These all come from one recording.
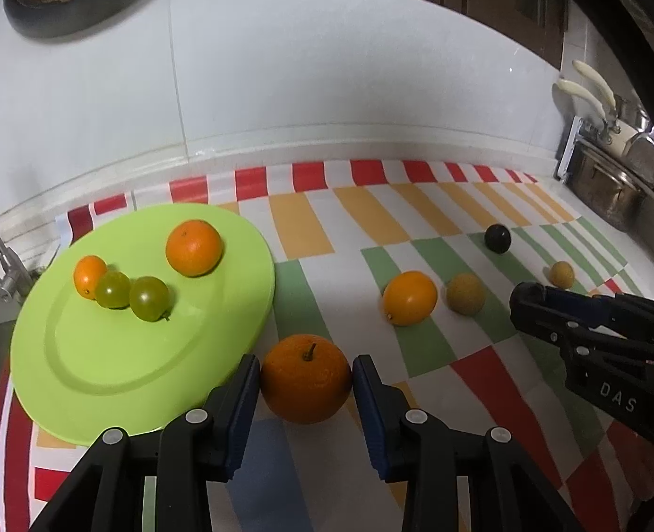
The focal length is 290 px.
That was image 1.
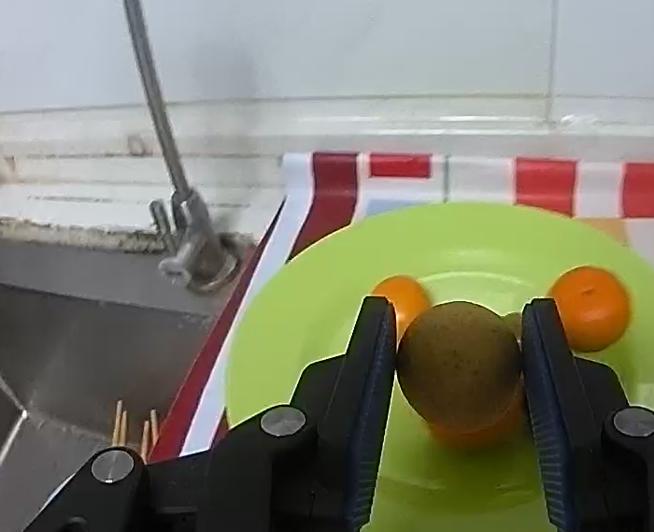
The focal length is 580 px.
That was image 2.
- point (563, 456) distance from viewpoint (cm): 7.2
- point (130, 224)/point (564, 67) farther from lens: point (130, 224)
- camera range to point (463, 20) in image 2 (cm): 31.6
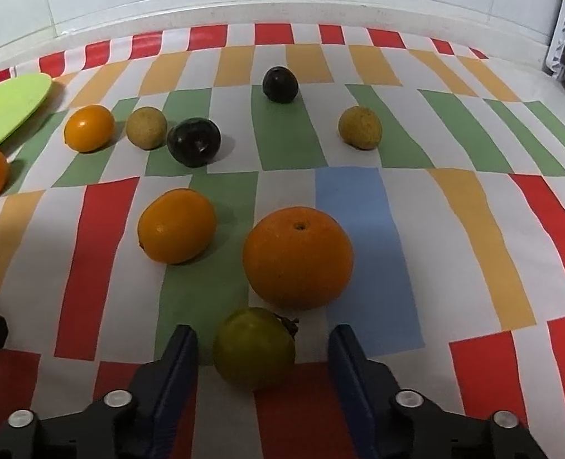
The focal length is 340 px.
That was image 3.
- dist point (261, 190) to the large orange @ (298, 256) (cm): 7.4
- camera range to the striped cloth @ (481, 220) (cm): 17.0
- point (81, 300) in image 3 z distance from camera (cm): 13.4
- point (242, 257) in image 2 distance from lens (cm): 37.7
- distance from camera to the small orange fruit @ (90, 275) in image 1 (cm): 15.7
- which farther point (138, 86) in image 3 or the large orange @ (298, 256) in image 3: point (138, 86) in image 3
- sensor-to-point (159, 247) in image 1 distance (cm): 21.4
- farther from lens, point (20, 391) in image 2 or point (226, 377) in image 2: point (20, 391) in image 2
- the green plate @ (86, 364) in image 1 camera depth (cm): 12.9
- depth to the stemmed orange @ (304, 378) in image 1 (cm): 10.7
